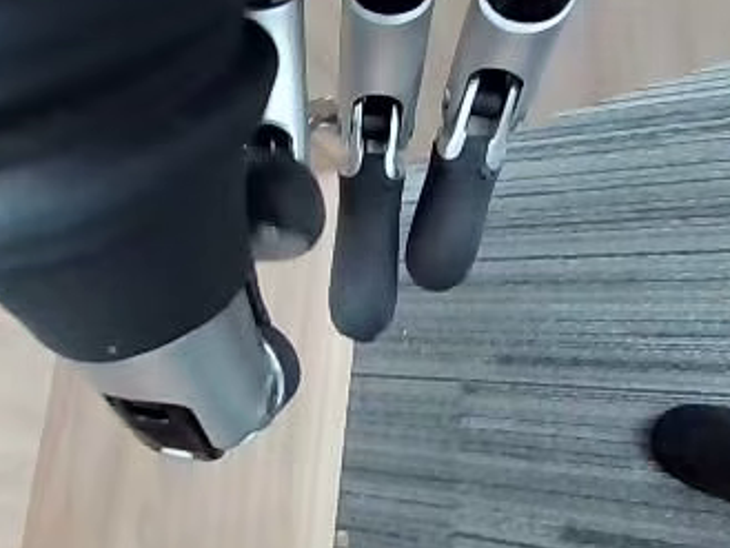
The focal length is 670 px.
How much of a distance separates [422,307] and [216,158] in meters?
0.602

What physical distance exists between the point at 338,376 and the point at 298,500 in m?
0.126

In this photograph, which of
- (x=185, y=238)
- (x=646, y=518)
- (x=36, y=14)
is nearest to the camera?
(x=36, y=14)

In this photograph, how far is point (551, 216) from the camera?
24.92 inches

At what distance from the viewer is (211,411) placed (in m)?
0.082

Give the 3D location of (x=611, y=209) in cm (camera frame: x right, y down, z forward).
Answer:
(21.2, -5.5, 61.4)

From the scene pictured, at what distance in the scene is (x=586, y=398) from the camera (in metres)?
0.581

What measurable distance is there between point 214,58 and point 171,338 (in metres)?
0.031

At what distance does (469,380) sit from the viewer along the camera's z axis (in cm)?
62.4

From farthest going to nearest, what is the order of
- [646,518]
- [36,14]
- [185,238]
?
[646,518], [185,238], [36,14]

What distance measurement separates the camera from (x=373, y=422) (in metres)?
0.649

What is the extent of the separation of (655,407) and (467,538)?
7.46 inches

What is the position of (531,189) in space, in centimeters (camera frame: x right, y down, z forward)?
(15.3, -7.8, 64.6)

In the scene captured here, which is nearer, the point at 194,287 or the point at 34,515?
the point at 194,287

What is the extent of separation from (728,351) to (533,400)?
14.9 cm

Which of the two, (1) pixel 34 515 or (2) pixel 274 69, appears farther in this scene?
(1) pixel 34 515

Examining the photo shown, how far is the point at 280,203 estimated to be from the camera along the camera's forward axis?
0.100 m

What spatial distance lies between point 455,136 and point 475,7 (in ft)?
0.086

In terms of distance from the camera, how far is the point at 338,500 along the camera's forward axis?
0.640 meters

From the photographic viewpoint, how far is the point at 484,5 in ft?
0.393

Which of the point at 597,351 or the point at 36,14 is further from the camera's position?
the point at 597,351

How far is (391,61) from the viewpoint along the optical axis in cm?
13.2

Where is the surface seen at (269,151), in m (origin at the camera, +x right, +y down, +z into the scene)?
(-0.015, -0.019, 0.104)
